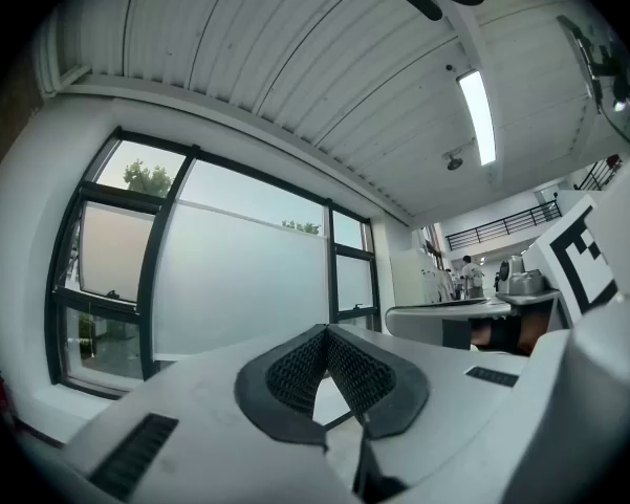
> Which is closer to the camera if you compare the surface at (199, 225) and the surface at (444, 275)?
the surface at (199, 225)
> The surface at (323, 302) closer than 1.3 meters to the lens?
no
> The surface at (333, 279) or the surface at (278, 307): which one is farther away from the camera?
the surface at (333, 279)
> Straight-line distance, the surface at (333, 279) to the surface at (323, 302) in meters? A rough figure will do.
0.3 meters
